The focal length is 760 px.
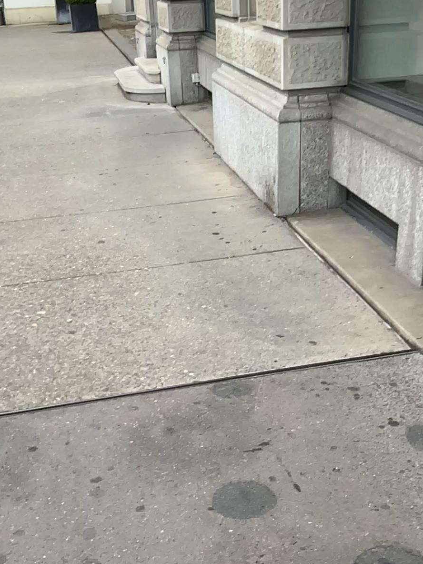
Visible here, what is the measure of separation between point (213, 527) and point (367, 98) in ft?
9.66

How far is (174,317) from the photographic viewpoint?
3.42 m

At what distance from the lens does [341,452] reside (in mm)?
2343

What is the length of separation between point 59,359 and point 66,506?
1012mm

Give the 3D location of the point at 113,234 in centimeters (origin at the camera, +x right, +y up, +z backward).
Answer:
(-57, 27, -448)

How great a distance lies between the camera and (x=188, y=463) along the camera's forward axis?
92.3 inches

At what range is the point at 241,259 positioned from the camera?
3.99 meters

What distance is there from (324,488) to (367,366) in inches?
31.1

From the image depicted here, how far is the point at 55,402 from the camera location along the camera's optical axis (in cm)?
280

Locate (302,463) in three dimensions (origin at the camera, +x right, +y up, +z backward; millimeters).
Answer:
(279, -554, -2303)

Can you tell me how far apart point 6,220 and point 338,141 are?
6.91 ft

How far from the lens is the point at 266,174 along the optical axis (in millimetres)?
4763

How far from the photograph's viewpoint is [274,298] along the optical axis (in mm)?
3511

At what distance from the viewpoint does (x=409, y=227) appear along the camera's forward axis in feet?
12.0

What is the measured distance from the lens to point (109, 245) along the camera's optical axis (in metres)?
4.32

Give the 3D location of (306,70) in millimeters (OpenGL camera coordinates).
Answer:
(545, 1214, -4481)
